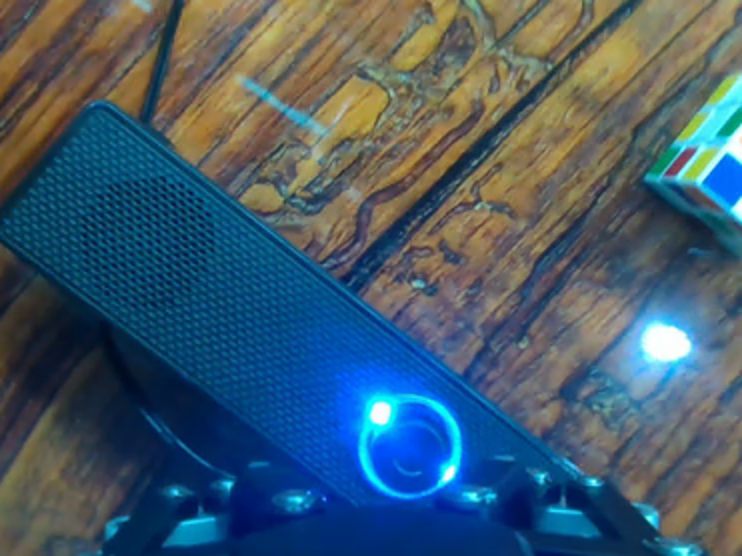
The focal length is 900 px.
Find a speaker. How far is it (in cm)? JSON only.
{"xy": [121, 223], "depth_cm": 30.2}
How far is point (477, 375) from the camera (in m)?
0.376
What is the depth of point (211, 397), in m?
0.308
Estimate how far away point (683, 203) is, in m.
0.358
